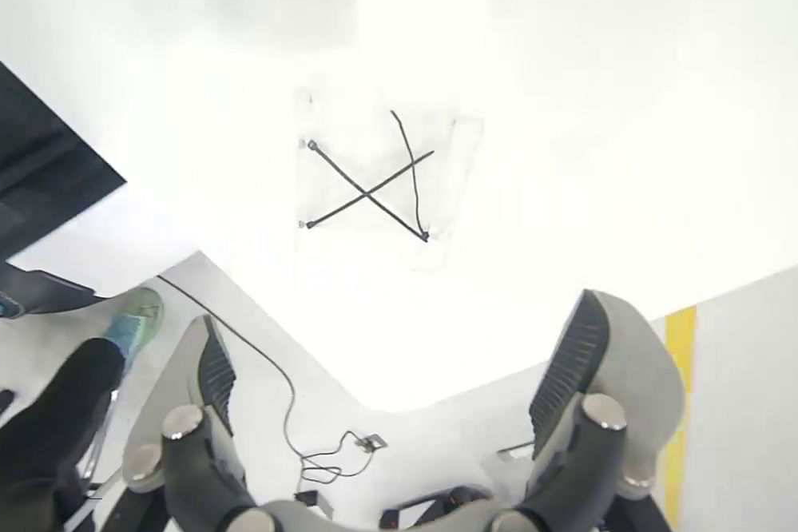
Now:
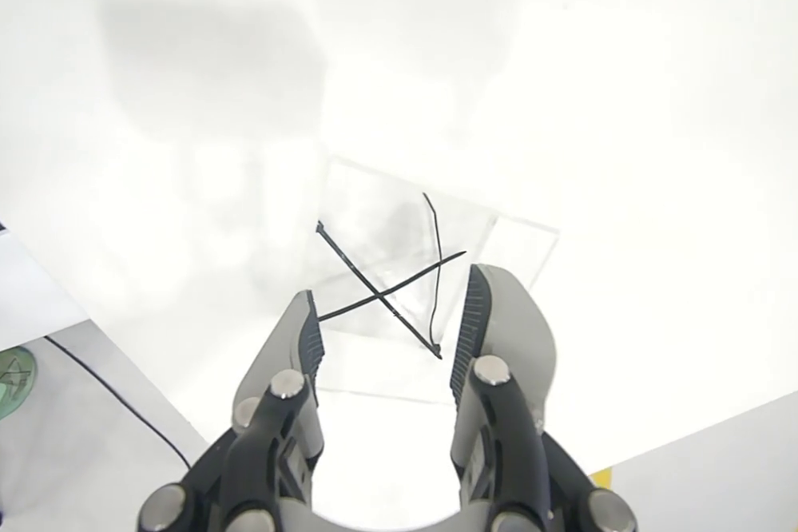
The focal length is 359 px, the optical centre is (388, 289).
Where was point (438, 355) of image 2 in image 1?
[426, 240]
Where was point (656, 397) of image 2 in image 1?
[647, 269]
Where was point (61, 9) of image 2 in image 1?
[112, 12]
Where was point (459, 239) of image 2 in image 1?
[426, 139]
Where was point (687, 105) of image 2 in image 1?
out of view
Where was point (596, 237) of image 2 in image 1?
[553, 119]
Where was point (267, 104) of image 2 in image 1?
[253, 52]
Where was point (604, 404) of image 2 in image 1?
[592, 278]
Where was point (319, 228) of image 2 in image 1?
[312, 145]
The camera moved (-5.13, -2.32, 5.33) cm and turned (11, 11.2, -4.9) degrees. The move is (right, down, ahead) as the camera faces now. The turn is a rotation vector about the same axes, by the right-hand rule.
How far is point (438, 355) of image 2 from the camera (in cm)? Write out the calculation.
Match in image 1: (426, 240)
Lens distortion: small
With the camera's turn undone = (426, 240) rotated by (-11, -11.2, 4.9) degrees = (357, 310)
Shift in x = 357 - 438 = -81 px
Pixels from centre = 357 - 388 = -31 px
Depth = (focal length × move right - pixels from centre × move ahead) / shift = (359 × (-5.13) - (-31) × 5.33) / (-81) = (-1841.67 - (-165.23)) / (-81) = -1676.44 / (-81) = 20.7 cm
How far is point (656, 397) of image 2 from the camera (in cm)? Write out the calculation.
Match in image 1: (647, 269)
Lens distortion: small
With the camera's turn undone = (647, 269) rotated by (-11, -11.2, 4.9) degrees = (553, 354)
Shift in x = 553 - 656 = -103 px
Pixels from centre = 553 - 388 = 165 px
Depth = (focal length × move right - pixels from centre × move ahead) / shift = (359 × (-5.13) - 165 × 5.33) / (-103) = (-1841.67 - 879.45) / (-103) = -2721.12 / (-103) = 26.4 cm
